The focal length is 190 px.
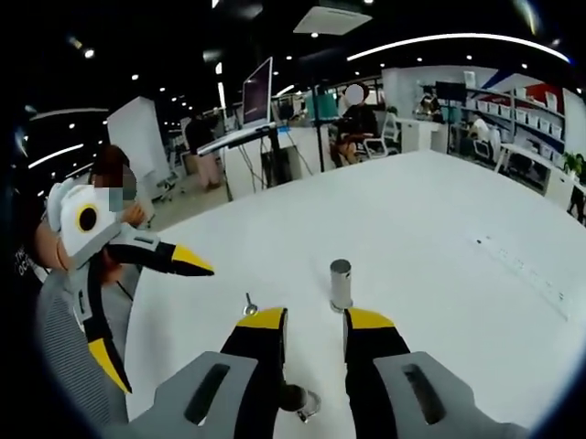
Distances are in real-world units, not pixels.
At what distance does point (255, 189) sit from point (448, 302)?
6.632 ft

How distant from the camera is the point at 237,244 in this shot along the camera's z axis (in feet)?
1.090

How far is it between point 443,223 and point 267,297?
1.059 ft

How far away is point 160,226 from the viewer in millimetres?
2209

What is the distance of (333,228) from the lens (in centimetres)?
33.6

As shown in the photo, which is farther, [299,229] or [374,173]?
[374,173]

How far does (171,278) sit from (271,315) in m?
0.280

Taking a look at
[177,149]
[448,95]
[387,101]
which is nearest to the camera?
[448,95]

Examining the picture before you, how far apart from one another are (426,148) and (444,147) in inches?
23.14

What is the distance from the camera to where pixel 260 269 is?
27.3cm

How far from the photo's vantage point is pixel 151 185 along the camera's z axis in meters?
2.738

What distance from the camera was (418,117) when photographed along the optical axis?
344.4cm

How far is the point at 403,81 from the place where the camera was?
12.152 feet

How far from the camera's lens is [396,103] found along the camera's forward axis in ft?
13.641

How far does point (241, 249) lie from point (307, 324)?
0.184 metres

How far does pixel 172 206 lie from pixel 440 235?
365.2cm

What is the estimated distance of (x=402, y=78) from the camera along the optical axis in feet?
12.033

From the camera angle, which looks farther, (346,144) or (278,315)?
(346,144)

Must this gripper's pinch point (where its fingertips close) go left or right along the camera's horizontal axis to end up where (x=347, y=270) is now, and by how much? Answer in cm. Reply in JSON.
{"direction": "right", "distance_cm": 3.3}

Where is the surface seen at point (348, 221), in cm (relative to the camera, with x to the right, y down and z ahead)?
(7.8, -0.3, 34.5)

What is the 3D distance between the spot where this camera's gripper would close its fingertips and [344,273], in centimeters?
5.2

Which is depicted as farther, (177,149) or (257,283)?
(177,149)

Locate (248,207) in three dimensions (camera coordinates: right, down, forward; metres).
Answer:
(-0.139, -0.040, 0.462)

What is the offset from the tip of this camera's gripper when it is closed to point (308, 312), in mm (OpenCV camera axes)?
(-1, 38, 77)

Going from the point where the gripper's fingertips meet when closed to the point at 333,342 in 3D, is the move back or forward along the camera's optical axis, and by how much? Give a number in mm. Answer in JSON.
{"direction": "forward", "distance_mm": 40}

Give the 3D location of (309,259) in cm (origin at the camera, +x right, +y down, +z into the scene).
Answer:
(0.5, 5.2, 27.9)

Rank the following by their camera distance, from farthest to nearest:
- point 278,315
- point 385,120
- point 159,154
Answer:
point 159,154, point 385,120, point 278,315
